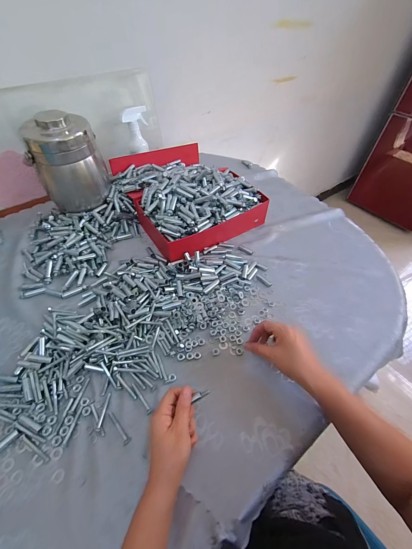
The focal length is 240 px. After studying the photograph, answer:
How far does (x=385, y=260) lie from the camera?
61.1cm

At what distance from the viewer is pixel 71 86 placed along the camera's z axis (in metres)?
0.716

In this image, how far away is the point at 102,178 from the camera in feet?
2.138

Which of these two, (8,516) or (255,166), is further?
(255,166)

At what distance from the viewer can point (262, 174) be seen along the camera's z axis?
841mm

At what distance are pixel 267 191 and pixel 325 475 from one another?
111.8cm

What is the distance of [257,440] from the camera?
374 mm

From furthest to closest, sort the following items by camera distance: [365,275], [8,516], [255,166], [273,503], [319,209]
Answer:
[255,166] → [319,209] → [365,275] → [273,503] → [8,516]

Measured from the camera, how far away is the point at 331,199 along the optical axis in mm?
2148

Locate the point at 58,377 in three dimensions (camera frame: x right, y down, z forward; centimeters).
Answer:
(-24.9, 17.5, 41.3)

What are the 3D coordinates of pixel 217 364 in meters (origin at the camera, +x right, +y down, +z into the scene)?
(0.020, 0.164, 0.444)

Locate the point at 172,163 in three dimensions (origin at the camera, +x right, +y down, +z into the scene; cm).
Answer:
(-10.9, -35.9, 79.3)

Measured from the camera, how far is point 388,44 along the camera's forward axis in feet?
4.272

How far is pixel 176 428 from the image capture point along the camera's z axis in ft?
1.055

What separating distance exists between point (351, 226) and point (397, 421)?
0.895 m

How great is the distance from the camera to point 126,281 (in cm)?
52.3

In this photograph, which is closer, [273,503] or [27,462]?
[27,462]

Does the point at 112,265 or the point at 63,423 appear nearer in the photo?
the point at 63,423

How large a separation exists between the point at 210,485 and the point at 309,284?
41.7 cm

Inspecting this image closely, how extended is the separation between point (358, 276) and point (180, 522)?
55.7 cm

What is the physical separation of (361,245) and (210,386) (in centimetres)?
53.9

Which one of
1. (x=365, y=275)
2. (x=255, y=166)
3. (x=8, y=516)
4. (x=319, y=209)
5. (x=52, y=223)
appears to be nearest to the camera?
(x=8, y=516)

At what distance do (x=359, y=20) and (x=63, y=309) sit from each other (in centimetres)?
181.5
